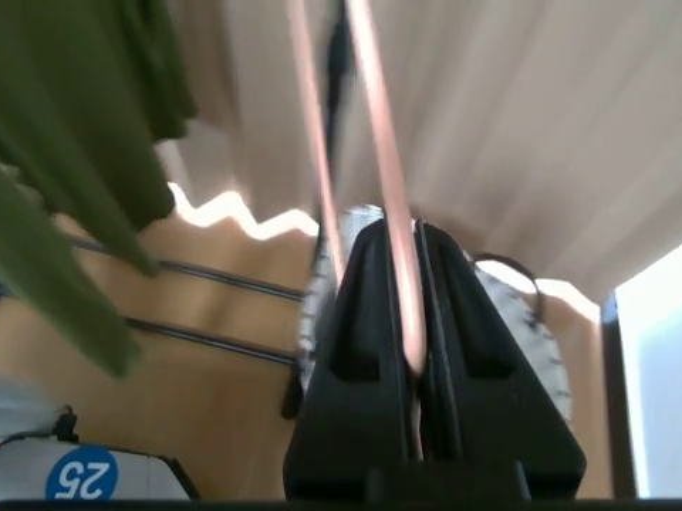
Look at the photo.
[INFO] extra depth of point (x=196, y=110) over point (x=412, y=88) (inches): 4.7
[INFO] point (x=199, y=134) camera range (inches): 38.9
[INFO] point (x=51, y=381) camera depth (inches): 38.1
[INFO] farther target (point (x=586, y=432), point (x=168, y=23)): point (x=586, y=432)
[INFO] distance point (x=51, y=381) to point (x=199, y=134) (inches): 23.3
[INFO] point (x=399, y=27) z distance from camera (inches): 27.0
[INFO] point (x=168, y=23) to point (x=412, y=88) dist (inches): 16.1
